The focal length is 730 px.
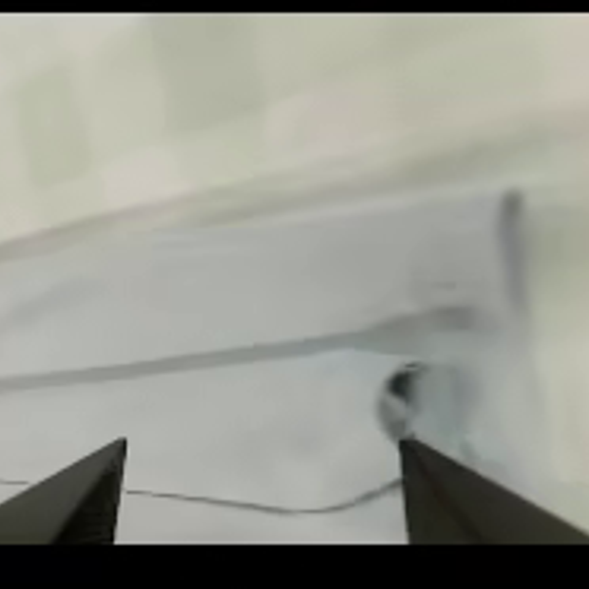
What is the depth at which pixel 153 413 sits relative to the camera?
30.0 cm

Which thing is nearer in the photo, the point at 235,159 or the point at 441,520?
the point at 441,520

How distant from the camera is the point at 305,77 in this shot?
0.738 feet

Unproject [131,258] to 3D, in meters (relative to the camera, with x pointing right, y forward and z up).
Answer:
(-0.064, 0.284, 0.014)

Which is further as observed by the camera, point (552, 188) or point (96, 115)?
point (96, 115)

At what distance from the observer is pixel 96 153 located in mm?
281

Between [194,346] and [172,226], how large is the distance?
0.05 m

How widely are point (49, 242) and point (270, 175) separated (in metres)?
0.12

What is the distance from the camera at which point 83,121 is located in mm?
279

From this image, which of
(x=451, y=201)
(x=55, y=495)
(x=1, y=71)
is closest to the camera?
(x=55, y=495)

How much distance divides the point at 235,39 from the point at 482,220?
0.10 meters

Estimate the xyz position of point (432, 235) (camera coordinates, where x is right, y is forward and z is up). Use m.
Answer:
(0.040, 0.215, 0.017)

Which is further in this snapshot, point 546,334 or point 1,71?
point 1,71

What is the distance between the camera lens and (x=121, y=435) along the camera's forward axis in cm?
31.6

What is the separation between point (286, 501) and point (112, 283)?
0.11 m

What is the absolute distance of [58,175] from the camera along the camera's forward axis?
295 mm

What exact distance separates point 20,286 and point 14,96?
3.32 inches

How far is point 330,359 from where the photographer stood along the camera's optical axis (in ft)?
0.81

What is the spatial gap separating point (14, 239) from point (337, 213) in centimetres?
16.6

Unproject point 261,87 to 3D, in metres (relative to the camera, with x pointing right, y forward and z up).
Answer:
(-0.011, 0.233, 0.066)

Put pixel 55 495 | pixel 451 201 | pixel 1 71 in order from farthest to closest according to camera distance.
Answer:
1. pixel 1 71
2. pixel 451 201
3. pixel 55 495

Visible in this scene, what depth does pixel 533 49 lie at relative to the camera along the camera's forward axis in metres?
0.19

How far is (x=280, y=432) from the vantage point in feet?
0.86
